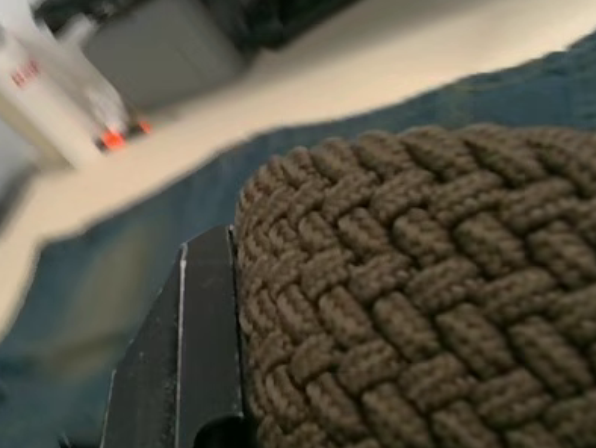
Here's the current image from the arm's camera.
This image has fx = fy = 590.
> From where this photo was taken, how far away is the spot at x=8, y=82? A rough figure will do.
around 0.69 meters
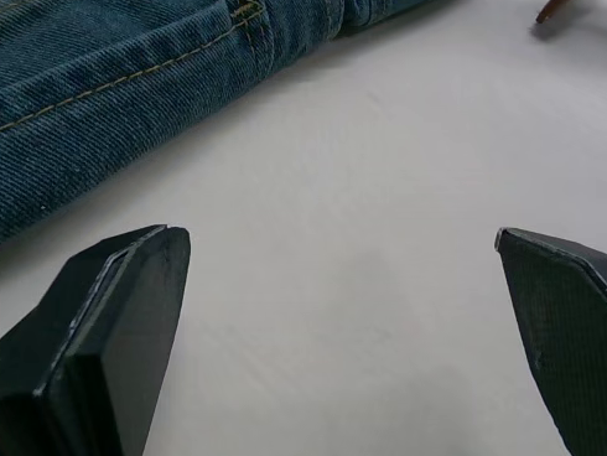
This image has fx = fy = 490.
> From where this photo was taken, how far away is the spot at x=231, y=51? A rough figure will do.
around 0.18 meters
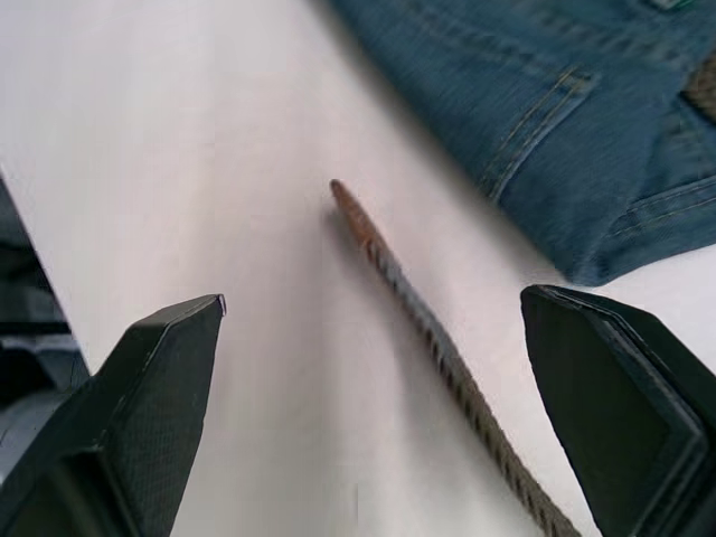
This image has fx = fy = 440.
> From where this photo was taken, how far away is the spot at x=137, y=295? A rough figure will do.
around 0.16 meters
